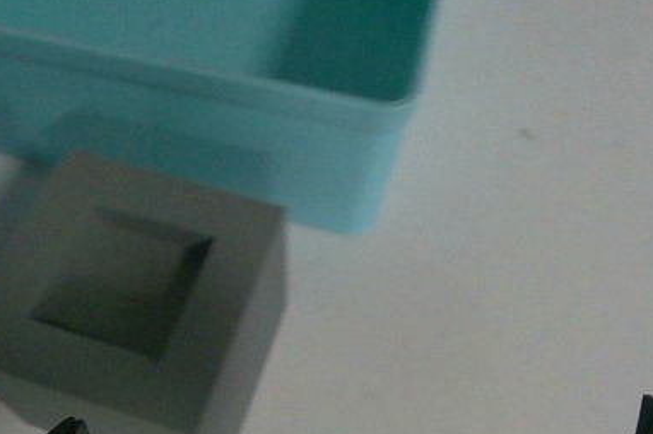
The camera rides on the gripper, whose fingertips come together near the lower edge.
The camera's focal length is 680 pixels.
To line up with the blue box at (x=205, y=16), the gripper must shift left.
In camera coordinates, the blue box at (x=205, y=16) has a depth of 41.2 cm.
